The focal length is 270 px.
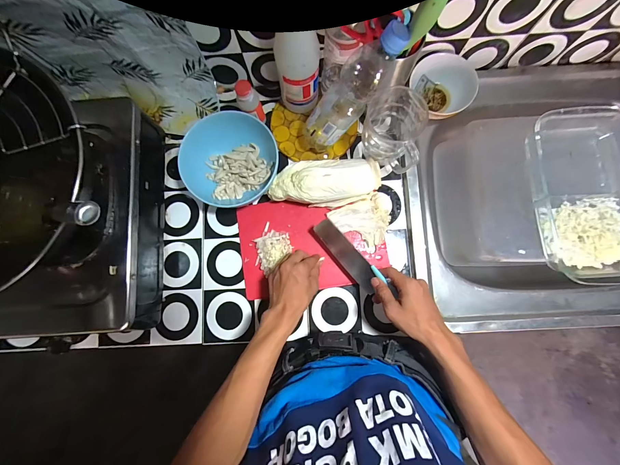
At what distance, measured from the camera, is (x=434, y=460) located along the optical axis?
0.223 meters

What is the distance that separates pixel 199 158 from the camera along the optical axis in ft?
1.622

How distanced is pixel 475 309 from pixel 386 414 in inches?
12.50

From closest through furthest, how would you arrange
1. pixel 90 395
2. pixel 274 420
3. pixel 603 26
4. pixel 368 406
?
pixel 368 406 → pixel 274 420 → pixel 603 26 → pixel 90 395

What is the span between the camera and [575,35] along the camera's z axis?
44.6 centimetres

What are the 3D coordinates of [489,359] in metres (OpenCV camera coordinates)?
(0.802, 0.569, 1.189)

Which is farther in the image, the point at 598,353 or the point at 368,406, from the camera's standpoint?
the point at 598,353

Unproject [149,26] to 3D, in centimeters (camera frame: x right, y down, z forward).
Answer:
(-24.4, -31.2, 40.1)

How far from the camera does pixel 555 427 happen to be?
1154 mm

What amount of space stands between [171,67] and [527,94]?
2.224ft

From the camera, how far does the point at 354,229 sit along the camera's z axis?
1.641 ft

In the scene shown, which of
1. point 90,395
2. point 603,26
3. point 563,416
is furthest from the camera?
point 90,395

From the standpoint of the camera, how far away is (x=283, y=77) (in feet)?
1.450

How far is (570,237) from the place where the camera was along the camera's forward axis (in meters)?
0.443

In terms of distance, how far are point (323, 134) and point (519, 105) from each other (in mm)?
401

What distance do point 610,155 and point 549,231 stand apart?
174 mm

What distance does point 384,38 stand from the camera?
31.3 centimetres

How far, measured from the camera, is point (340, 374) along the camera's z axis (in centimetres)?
34.1

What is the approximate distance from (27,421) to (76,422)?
0.235 meters

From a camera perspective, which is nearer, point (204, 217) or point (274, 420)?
point (274, 420)

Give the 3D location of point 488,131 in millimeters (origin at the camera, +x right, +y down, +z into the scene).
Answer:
(317, -180, 472)

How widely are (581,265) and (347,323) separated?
0.396m
